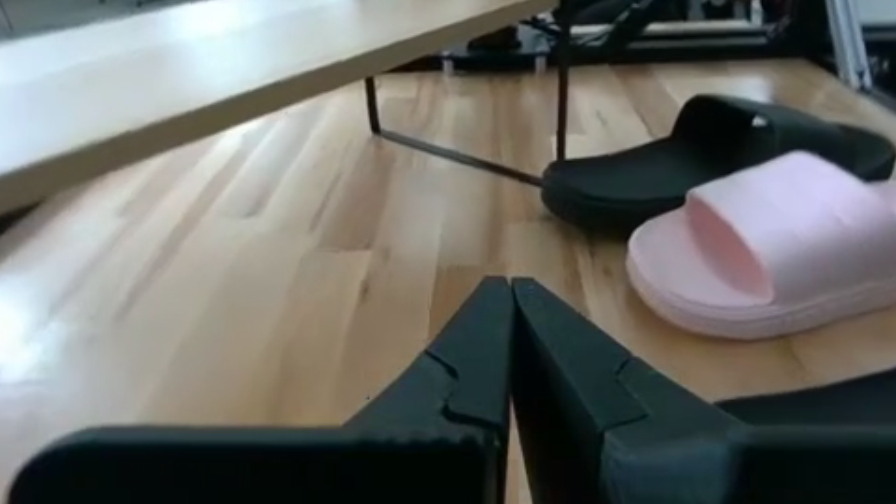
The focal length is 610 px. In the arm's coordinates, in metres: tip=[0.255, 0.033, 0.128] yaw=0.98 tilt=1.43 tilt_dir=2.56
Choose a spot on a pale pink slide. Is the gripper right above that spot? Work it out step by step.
Pale pink slide: pixel (798, 247)
Going straight down, the gripper lands: below the picture
Error right in the picture: about 0.149 m
Error up in the picture: about 0.165 m
Picture right, in the arm's axes = (cos(yaw), sin(yaw)) = (cos(0.98), sin(0.98)) = (0.557, 0.830)
Picture up, in the arm's axes = (-sin(yaw), cos(yaw)) = (-0.830, 0.557)
Move = error right * picture right + error up * picture up = 0.149 * (0.557, 0.830) + 0.165 * (-0.830, 0.557) = (-0.054, 0.216) m
Goal = tip + move = (0.255, 0.033) + (-0.054, 0.216) = (0.201, 0.249) m
Length of the move = sqrt((-0.054)^2 + 0.216^2) = 0.223 m
Lined up (within 0.02 m)? 0.223 >= 0.02, so no
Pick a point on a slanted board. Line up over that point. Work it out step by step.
Slanted board: pixel (0, 122)
Going straight down, the gripper lands: below the picture
Error right in the picture: about -0.178 m
Error up in the picture: about 0.117 m
Picture right, in the arm's axes = (cos(yaw), sin(yaw)) = (cos(0.98), sin(0.98)) = (0.557, 0.830)
Picture up, in the arm's axes = (-sin(yaw), cos(yaw)) = (-0.830, 0.557)
Move = error right * picture right + error up * picture up = -0.178 * (0.557, 0.830) + 0.117 * (-0.830, 0.557) = (-0.196, -0.083) m
Goal = tip + move = (0.255, 0.033) + (-0.196, -0.083) = (0.059, -0.050) m
Length of the move = sqrt((-0.196)^2 + (-0.083)^2) = 0.213 m
Already lined up (within 0.02 m)? 0.213 >= 0.02, so no
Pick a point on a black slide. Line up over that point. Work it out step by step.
Black slide: pixel (605, 191)
Going straight down, the gripper lands: below the picture
Error right in the picture: about 0.074 m
Error up in the picture: about 0.258 m
Picture right, in the arm's axes = (cos(yaw), sin(yaw)) = (cos(0.98), sin(0.98)) = (0.557, 0.830)
Picture up, in the arm's axes = (-sin(yaw), cos(yaw)) = (-0.830, 0.557)
Move = error right * picture right + error up * picture up = 0.074 * (0.557, 0.830) + 0.258 * (-0.830, 0.557) = (-0.173, 0.205) m
Goal = tip + move = (0.255, 0.033) + (-0.173, 0.205) = (0.082, 0.238) m
Length of the move = sqrt((-0.173)^2 + 0.205^2) = 0.268 m
Already lined up (within 0.02 m)? 0.268 >= 0.02, so no
